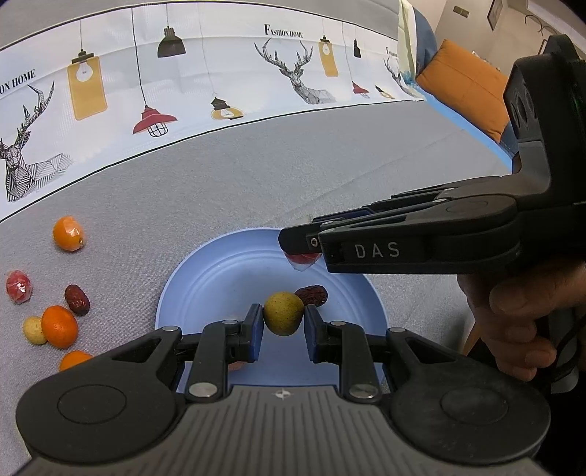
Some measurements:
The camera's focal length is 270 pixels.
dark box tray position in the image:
No dark box tray in this image
mandarin visible:
True
direct distance the spot at (62, 299)–the red date at (312, 295) (centimeters):
24.4
grey tablecloth (x, y):
(330, 175)
nearer of the spot at (151, 269) and the spot at (267, 101):
spot at (151, 269)
